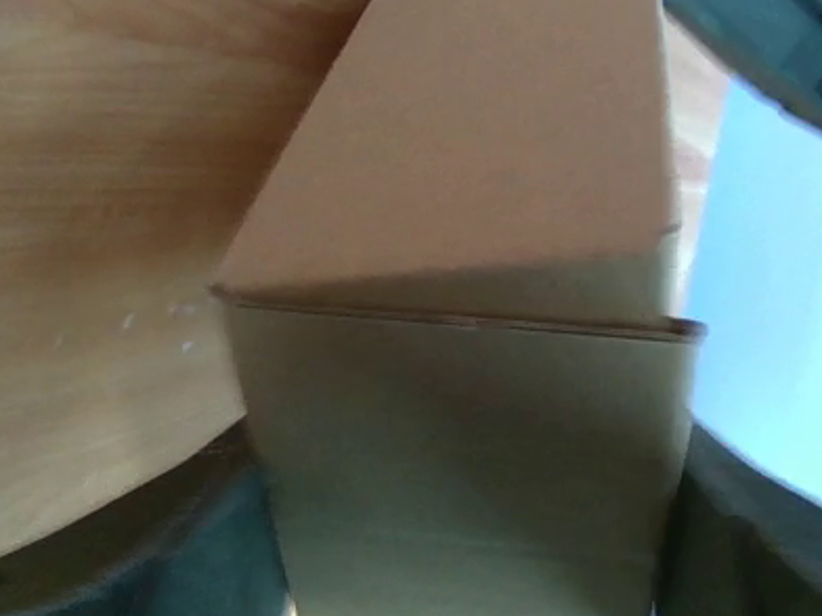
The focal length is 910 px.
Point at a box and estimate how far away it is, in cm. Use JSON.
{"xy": [462, 348], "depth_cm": 9.5}
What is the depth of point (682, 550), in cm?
11.0
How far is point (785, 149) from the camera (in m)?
0.727
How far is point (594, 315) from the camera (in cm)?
9.2
